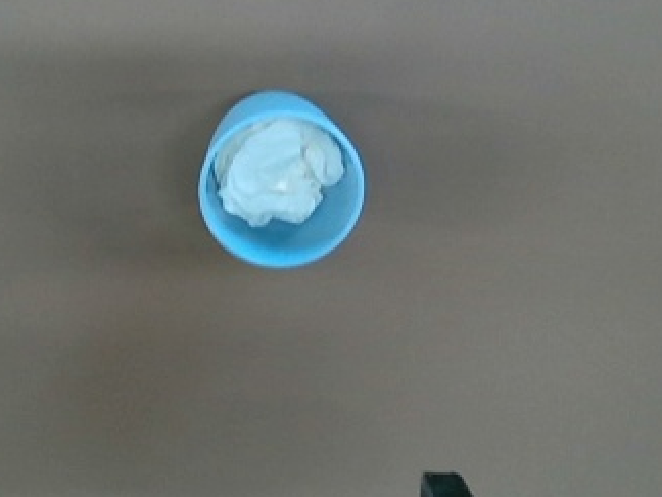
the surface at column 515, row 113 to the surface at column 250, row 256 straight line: 195 millimetres
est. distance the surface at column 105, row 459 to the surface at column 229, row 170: 249 millimetres
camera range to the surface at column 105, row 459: 542 millimetres
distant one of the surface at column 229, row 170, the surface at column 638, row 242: the surface at column 638, row 242
